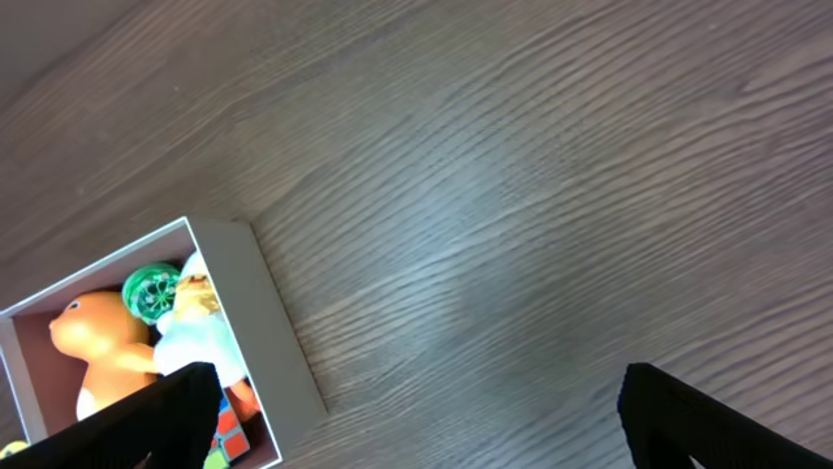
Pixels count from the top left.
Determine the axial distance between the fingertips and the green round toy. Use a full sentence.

Measured along the approach axis, the fingertips are short of the green round toy by 247 mm.

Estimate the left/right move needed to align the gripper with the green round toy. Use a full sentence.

The left/right gap between the gripper fingers and the green round toy measures 238 mm left.

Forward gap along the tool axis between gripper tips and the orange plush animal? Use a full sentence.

The axial distance from the jaws to the orange plush animal is 218 mm.

